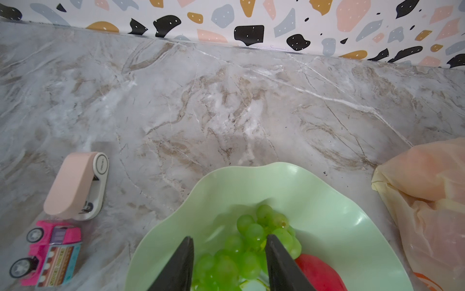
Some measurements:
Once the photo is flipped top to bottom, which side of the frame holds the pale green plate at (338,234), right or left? right
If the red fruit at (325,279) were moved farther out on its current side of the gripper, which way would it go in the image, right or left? right
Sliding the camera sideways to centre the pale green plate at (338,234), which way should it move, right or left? right
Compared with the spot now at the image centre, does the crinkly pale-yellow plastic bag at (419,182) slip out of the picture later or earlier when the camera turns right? later
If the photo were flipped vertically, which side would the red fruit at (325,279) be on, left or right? right
